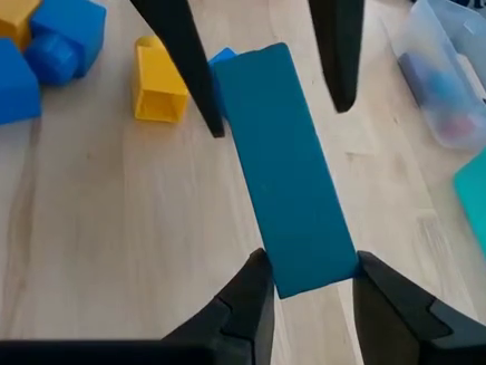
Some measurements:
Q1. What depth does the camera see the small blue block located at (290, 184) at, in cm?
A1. I'd estimate 10.1cm.

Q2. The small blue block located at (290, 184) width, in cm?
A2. 2.3cm

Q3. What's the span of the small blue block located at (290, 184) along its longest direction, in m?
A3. Roughly 0.070m at its longest.

